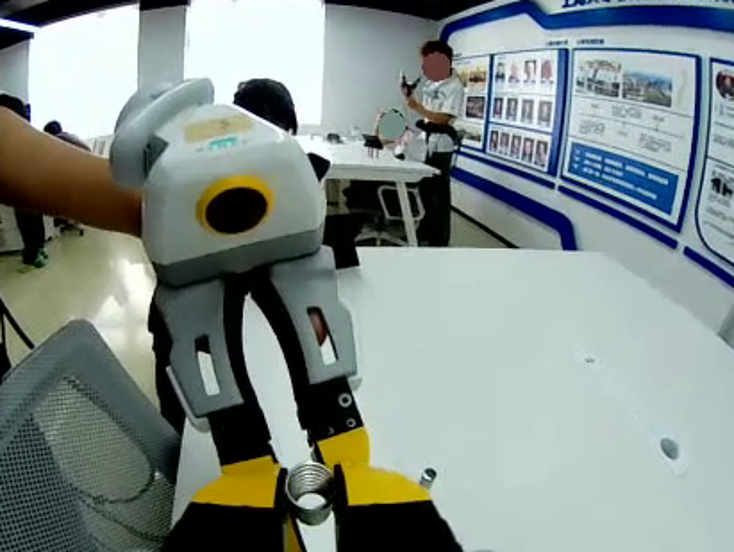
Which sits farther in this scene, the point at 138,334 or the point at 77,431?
the point at 138,334

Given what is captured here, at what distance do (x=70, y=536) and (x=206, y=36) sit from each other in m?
4.982

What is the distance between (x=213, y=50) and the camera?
3730 mm

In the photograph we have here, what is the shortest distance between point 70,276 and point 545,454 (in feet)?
9.890

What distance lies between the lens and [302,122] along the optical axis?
4361mm

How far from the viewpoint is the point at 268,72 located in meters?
4.012

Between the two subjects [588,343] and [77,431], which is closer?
[77,431]

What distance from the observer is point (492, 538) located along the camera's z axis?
0.267m

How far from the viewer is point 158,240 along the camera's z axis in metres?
0.126

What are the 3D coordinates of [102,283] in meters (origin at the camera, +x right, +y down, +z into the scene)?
(-1.820, 0.038, 2.150)

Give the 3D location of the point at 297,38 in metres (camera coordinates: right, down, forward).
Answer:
(-0.751, -2.943, 3.927)

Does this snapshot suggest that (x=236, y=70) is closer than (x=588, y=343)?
No

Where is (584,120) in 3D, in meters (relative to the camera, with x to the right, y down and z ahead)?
(1.687, -1.162, 2.336)

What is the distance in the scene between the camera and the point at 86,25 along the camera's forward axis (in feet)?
9.895

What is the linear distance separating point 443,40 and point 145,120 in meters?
5.239

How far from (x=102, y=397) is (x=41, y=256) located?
125.12 inches

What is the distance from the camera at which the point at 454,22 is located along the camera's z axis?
12.757ft

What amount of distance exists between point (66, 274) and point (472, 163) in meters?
4.119

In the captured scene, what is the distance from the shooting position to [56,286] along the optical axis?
200.3cm

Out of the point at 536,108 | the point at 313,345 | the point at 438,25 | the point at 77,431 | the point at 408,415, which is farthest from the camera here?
the point at 438,25

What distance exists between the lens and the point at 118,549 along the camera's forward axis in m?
0.198

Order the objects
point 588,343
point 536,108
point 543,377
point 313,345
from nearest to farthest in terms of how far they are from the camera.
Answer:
1. point 313,345
2. point 543,377
3. point 588,343
4. point 536,108

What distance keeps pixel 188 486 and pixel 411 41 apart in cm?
520.8
